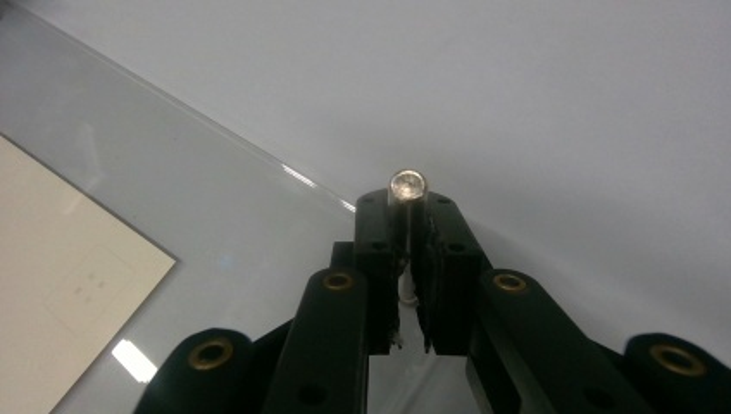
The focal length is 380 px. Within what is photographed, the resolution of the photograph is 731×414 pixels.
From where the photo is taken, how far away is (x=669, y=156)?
131mm

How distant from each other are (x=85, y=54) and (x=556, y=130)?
246mm

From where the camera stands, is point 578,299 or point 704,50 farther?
point 704,50

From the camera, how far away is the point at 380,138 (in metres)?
0.152

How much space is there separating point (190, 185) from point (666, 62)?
200 millimetres

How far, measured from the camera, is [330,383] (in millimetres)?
50

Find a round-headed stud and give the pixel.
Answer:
[407,183]

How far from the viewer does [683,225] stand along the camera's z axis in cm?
12.0

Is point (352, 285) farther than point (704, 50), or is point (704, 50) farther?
point (704, 50)

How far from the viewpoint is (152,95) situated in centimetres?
18.5

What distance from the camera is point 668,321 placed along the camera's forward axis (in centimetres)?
10.7

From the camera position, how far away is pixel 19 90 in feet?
0.660

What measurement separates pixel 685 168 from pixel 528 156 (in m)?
0.051

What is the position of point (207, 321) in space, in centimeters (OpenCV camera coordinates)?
(-5.3, 3.9, 12.6)

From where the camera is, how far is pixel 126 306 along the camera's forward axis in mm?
133

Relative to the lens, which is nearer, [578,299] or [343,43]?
[578,299]

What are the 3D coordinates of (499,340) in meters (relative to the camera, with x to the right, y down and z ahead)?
(0.022, 0.022, 0.062)

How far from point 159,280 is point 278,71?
0.351 ft
